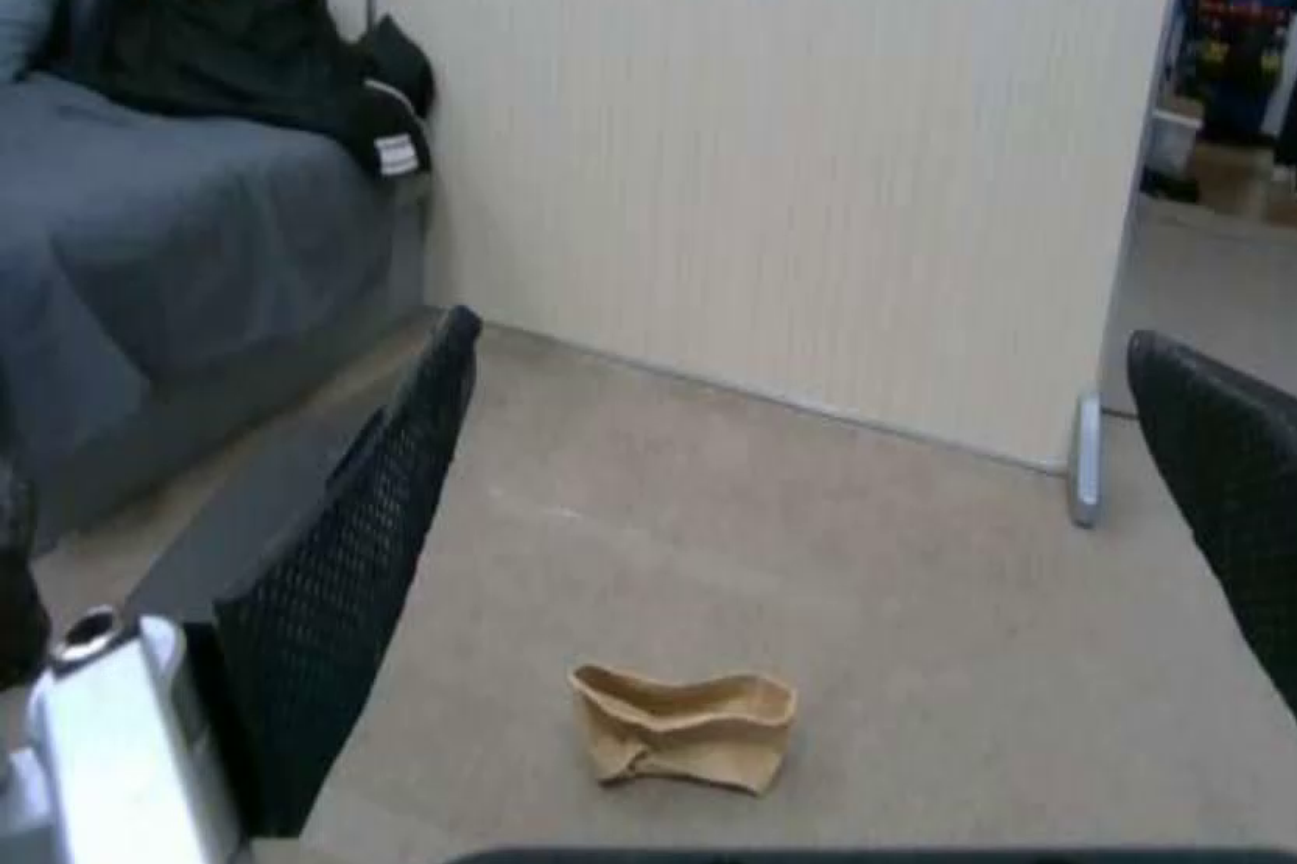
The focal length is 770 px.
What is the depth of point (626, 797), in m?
0.667
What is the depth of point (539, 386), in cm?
127.3
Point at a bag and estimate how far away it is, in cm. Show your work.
Location: (685, 730)
Edges: (583, 724), (789, 737)
Span in pixels = sqrt((789 - 583)^2 + (737 - 724)^2) = 206 px
Real span: about 18.4 cm
Depth = focal length * real span / span in pixels = 770 * 18.4 / 206 = 68.8 cm
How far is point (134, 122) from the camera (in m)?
1.039
